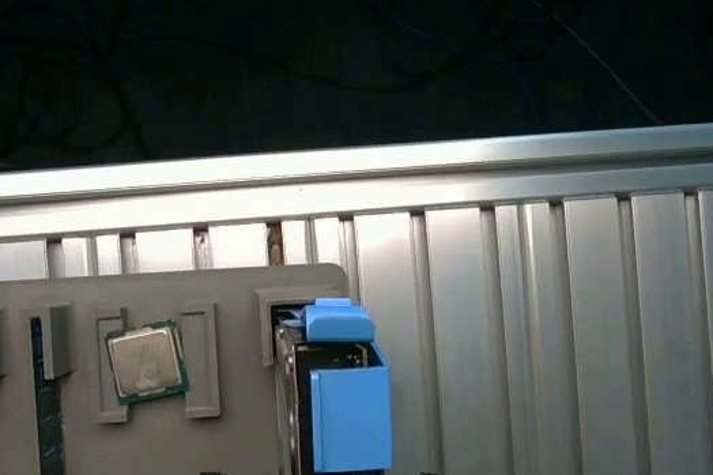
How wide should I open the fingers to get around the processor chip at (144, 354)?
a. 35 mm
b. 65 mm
a
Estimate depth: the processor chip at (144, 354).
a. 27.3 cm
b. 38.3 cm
a
